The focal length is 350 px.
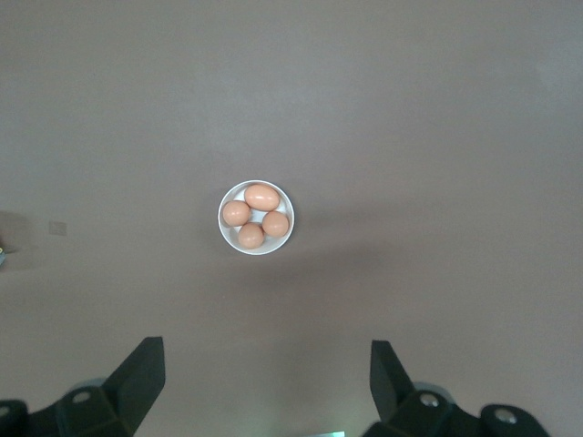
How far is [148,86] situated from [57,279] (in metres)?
0.368

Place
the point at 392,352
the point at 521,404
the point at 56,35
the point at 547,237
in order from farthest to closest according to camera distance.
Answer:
the point at 521,404 → the point at 547,237 → the point at 56,35 → the point at 392,352

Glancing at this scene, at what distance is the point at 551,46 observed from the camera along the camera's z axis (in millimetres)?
565

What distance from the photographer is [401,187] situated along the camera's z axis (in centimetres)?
60.0

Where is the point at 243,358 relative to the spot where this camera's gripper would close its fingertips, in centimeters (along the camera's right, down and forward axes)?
(-8.2, 19.7, 48.7)

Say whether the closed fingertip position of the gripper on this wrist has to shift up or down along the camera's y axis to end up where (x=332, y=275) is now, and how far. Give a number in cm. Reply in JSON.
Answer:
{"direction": "down", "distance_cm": 3.9}

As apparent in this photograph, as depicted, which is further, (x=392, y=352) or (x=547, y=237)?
(x=547, y=237)

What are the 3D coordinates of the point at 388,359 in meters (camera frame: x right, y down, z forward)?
(0.035, 0.051, 0.128)

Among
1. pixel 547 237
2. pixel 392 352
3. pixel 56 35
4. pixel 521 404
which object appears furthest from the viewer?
pixel 521 404

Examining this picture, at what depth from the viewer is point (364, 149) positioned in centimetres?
58.7

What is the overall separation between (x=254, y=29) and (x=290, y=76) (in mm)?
89

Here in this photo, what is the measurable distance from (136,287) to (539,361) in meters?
0.767

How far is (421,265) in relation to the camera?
627mm

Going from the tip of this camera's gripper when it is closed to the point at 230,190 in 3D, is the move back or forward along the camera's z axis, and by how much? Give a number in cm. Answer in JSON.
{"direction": "forward", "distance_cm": 38.6}

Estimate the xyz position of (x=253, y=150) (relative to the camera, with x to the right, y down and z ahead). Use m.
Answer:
(-0.066, -0.114, 0.581)

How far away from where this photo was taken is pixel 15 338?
0.627 meters

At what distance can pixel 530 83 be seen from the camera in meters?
0.575

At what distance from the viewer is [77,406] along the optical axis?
0.101 m

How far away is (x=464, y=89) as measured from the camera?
574 millimetres

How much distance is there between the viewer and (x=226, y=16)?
54.3 cm

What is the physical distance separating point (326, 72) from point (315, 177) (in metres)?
0.168

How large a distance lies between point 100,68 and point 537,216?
77.5cm

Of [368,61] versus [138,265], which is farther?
[138,265]

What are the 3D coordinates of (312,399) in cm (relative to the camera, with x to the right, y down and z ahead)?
(3.6, 34.4, 67.1)

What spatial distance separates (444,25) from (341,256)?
1.344 ft

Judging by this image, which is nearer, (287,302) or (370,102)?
(370,102)

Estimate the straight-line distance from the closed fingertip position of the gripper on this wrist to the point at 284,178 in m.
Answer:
0.447
